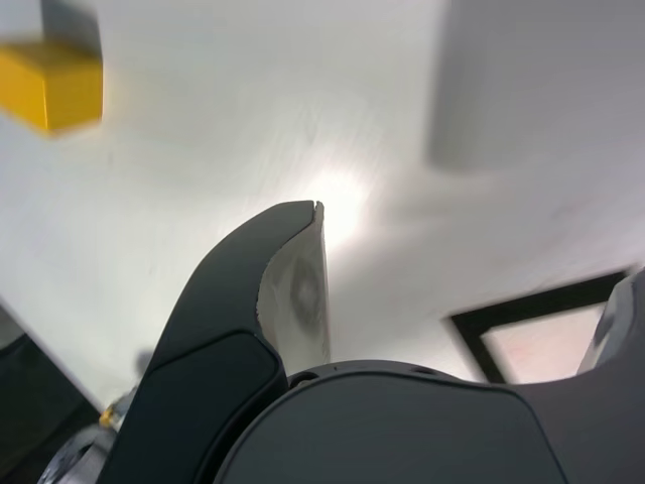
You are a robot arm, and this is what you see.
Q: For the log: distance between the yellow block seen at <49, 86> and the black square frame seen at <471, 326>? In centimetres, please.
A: Looks like 27.9 centimetres.
